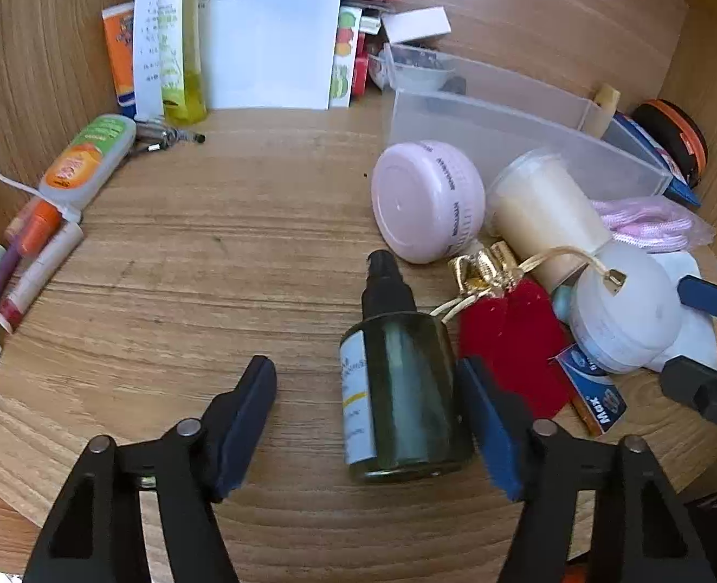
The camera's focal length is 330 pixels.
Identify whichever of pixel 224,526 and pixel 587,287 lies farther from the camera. Pixel 587,287
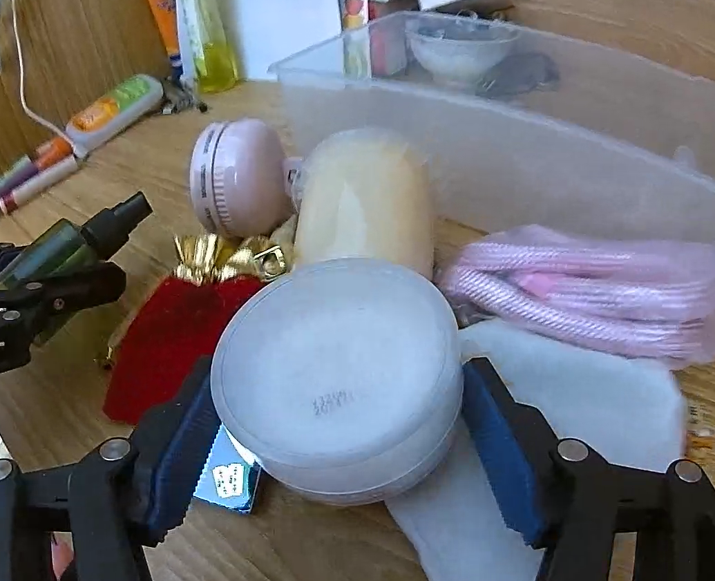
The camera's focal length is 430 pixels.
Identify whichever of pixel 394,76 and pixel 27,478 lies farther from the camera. Pixel 394,76
